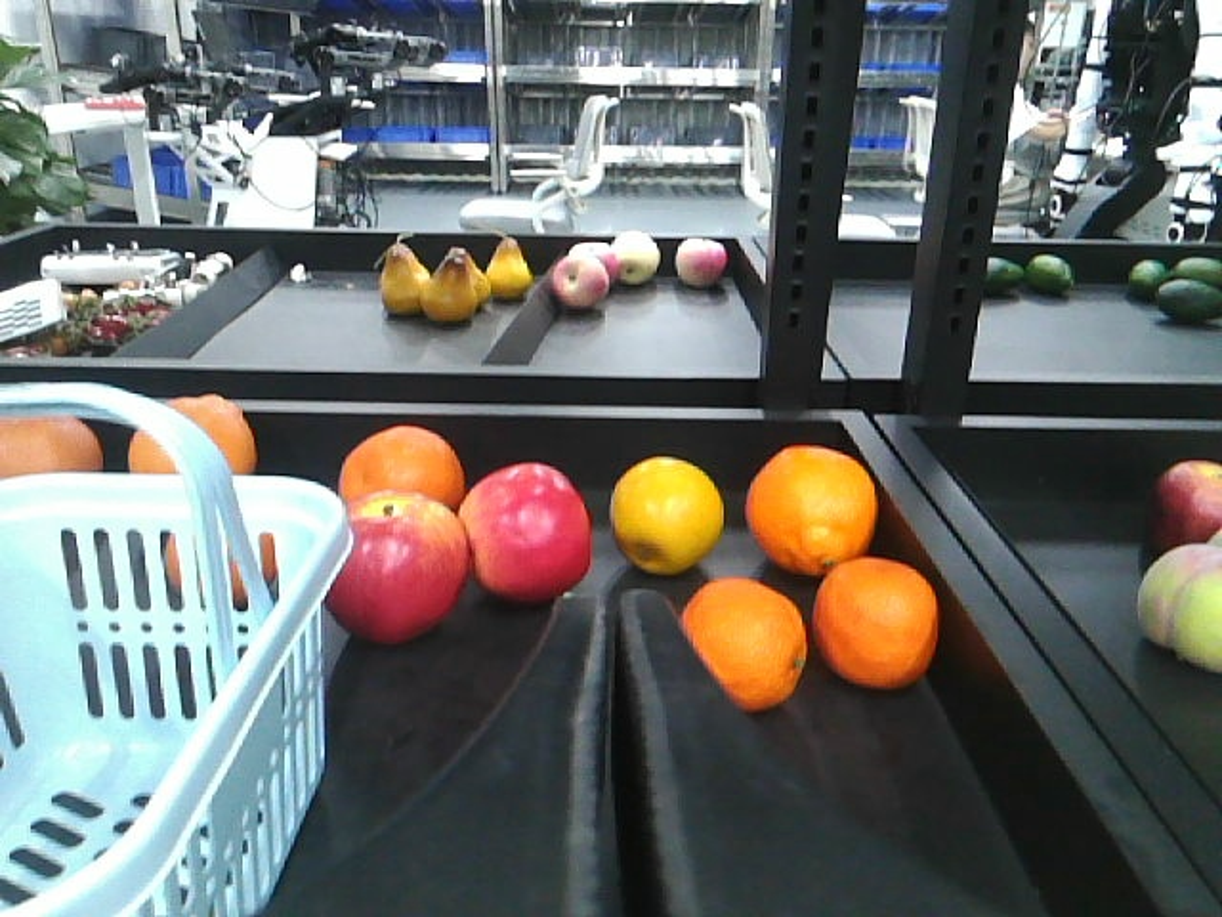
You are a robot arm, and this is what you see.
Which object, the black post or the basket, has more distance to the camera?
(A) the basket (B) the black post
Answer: B
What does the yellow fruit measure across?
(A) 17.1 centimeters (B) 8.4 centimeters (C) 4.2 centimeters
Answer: B
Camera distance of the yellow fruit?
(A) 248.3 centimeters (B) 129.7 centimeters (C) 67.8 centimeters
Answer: C
